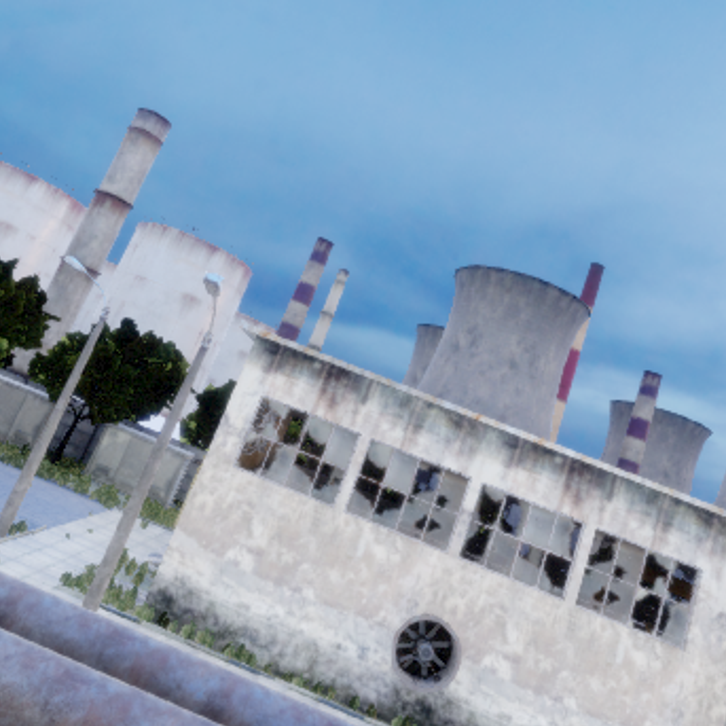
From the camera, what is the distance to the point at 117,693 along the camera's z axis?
4.80m

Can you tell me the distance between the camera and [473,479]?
2424 cm

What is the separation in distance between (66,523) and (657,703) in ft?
77.7

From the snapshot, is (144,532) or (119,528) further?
(144,532)

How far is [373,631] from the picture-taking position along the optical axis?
23.6 metres

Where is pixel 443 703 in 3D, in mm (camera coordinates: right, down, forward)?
(2516, 10658, 23441)

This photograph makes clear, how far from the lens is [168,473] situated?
42640 millimetres

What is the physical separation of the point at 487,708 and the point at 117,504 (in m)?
23.1

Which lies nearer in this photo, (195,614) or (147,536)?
(195,614)

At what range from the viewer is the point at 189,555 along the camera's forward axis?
23557 millimetres

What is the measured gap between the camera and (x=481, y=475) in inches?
955

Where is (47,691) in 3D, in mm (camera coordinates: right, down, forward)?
(-2044, 2080, 4660)

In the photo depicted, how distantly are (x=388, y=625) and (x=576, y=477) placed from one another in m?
8.05

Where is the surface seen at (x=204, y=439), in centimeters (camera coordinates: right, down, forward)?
(-1099, 500, 4750)

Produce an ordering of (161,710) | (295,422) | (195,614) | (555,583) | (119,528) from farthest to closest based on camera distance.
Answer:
1. (295,422)
2. (555,583)
3. (195,614)
4. (119,528)
5. (161,710)

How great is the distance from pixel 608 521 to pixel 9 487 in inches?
1035

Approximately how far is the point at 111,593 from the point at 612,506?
17.2m

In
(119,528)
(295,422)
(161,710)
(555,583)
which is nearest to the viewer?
(161,710)

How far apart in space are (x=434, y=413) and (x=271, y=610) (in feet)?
27.6

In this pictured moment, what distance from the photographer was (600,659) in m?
23.8

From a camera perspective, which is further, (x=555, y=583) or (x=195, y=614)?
(x=555, y=583)

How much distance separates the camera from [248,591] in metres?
23.5

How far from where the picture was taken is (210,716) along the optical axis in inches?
221
